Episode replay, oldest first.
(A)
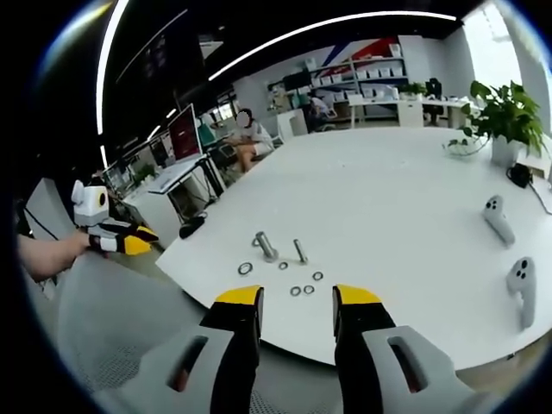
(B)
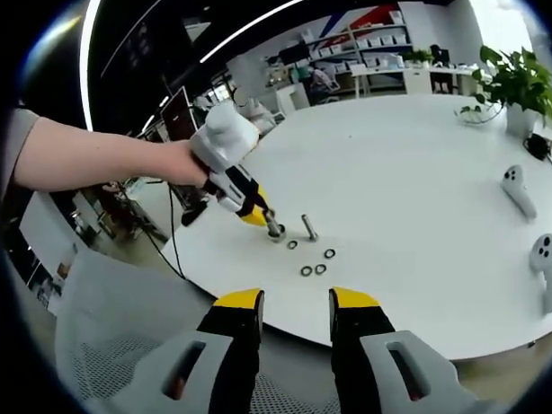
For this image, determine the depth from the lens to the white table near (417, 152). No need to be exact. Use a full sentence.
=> The white table near (417, 152) lies at roughly 0.4 m from the camera.
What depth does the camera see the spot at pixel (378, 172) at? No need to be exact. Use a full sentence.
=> In camera coordinates, the spot at pixel (378, 172) has a depth of 0.4 m.
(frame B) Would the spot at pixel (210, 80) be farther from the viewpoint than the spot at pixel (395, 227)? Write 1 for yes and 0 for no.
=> 1
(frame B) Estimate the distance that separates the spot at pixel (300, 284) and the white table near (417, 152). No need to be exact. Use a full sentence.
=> The spot at pixel (300, 284) and the white table near (417, 152) are 0.4 m apart.
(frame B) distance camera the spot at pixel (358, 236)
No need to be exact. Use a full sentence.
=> The estimated depth of the spot at pixel (358, 236) from the camera is 0.3 m.
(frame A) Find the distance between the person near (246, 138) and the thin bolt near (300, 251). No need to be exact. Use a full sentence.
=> Taking depth into account, the person near (246, 138) and the thin bolt near (300, 251) are 2.4 m apart.
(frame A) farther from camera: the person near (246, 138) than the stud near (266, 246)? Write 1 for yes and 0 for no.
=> 1
